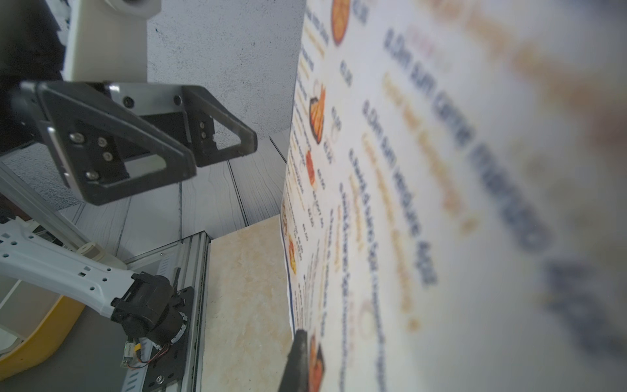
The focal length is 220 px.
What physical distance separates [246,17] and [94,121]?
476 mm

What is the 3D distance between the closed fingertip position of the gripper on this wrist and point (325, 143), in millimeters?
76

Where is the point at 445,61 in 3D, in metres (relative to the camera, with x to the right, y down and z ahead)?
(0.024, -0.024, 0.039)

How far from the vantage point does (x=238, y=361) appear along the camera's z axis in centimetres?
40.5

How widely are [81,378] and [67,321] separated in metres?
0.154

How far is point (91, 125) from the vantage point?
0.392 feet

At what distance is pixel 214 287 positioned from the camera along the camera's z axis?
0.538 metres

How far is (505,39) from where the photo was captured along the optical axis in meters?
0.034

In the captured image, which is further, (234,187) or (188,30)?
(234,187)

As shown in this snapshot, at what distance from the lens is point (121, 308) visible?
35.1 centimetres

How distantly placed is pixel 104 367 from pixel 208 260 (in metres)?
0.275

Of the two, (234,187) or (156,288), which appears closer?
(156,288)

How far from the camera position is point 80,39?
132 mm

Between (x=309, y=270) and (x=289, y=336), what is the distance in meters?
0.371

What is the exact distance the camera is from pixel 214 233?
71.4cm

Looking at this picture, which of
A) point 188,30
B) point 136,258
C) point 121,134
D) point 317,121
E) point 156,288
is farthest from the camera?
point 136,258

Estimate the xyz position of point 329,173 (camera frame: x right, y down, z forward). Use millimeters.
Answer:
(8, -13, 86)

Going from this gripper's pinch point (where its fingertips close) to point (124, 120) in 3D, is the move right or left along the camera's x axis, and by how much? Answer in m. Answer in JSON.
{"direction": "left", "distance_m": 0.100}

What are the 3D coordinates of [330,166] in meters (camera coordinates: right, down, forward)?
(0.008, -0.015, 0.084)

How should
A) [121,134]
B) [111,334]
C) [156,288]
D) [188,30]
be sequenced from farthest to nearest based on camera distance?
[111,334] > [188,30] > [156,288] > [121,134]

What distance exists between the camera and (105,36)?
0.458 feet

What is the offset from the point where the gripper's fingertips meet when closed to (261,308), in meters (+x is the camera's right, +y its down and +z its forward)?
(-0.103, 0.149, 0.376)

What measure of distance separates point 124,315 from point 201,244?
30.5 centimetres

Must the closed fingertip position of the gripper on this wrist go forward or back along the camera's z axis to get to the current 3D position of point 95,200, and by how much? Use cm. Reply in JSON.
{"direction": "forward", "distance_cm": 4.1}

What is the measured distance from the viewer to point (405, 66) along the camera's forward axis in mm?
45
